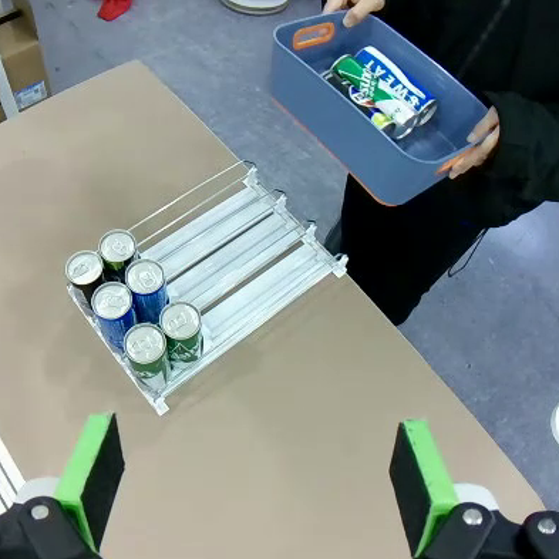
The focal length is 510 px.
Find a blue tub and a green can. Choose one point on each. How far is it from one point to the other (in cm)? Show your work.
Blue tub: at (396, 172), depth ≈ 57.2 cm
Green can: at (181, 319), depth ≈ 62.6 cm
Offset in the image plane ≈ 30.8 cm
Depth offset = 62.6 − 57.2 = 5.4 cm
Total distance = √(offset in the image plane² + depth offset²) = √(30.8² + 5.4²) = 31.3 cm
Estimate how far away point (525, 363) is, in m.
1.798
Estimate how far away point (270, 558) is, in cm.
63.1
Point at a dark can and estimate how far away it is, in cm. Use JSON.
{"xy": [111, 302], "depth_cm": 62.7}
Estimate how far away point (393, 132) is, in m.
0.627
